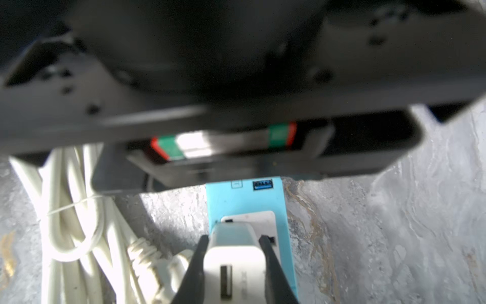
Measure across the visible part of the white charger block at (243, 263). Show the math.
Actual span ≈ 2.5 cm
Endpoints: (203, 263), (265, 263)
Apparent span = 265 − 203 = 62 px
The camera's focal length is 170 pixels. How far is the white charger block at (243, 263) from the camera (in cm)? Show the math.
Distance = focal length × actual span / apparent span = 170 × 2.5 / 62 = 6.9 cm
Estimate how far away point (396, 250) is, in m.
0.15
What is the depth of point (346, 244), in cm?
14.5
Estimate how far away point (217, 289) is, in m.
0.07
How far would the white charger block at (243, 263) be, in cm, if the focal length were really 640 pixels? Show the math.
Distance = focal length × actual span / apparent span = 640 × 2.5 / 62 = 25.8 cm
